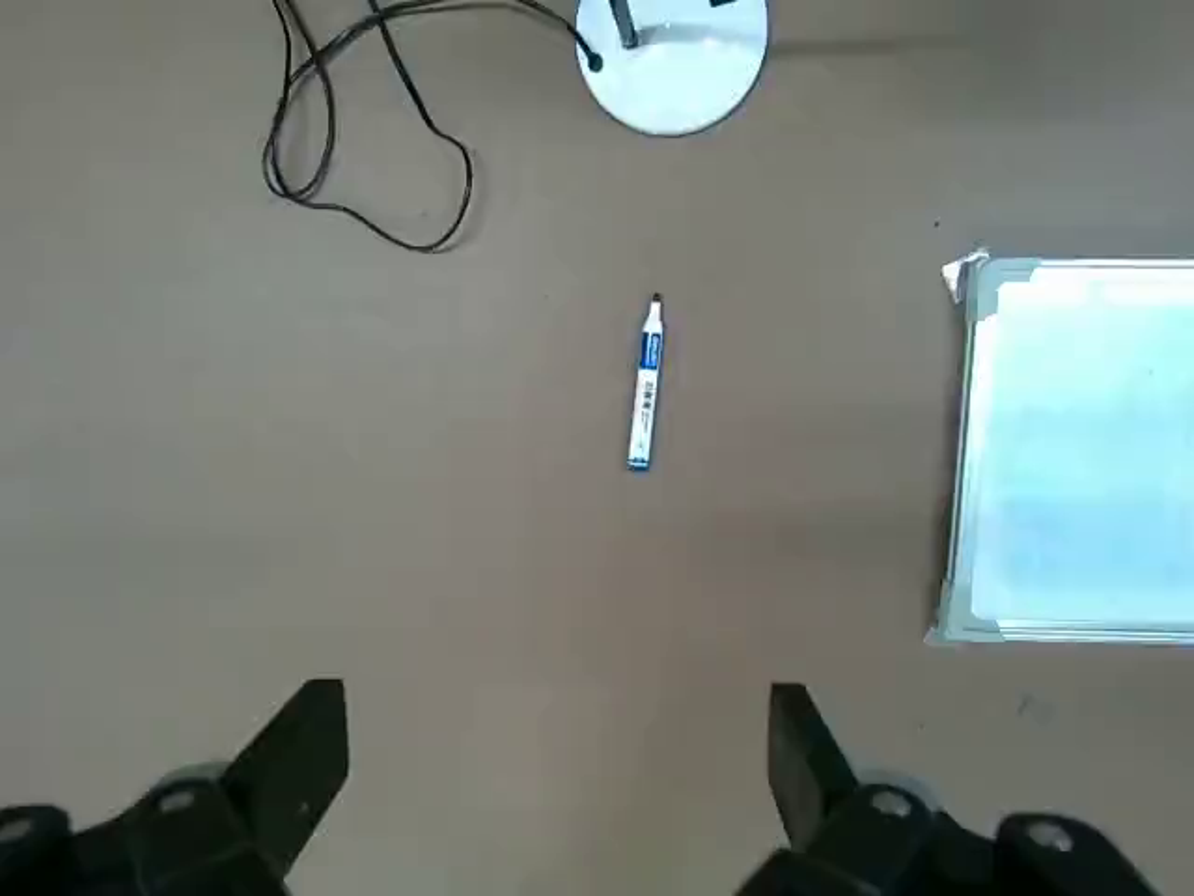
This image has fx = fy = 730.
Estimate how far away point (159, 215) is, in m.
0.569
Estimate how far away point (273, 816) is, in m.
0.110
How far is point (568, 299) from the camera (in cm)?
56.2
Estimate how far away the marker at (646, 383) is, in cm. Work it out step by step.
True span ≈ 13.6 cm
Opposite edges: (637, 470), (657, 293)
Apparent span = √((657 - 637)² + (470 - 293)²) = 178 px
Distance from the camera = focal length · true span / apparent span = 730 · 13.6 / 178 = 55.8 cm
